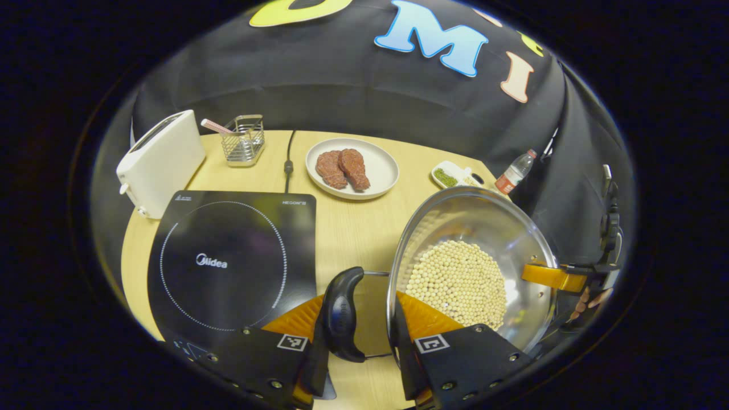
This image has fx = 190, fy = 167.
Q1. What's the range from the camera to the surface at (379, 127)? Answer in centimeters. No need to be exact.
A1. 59 centimeters

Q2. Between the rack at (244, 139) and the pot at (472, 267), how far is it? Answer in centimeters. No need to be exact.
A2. 52 centimeters

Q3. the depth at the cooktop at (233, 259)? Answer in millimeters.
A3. 180 millimeters

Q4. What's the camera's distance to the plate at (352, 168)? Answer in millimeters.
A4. 390 millimeters

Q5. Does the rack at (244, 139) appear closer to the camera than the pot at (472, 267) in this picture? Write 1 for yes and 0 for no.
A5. 0

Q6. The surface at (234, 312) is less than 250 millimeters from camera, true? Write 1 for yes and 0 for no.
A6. 1

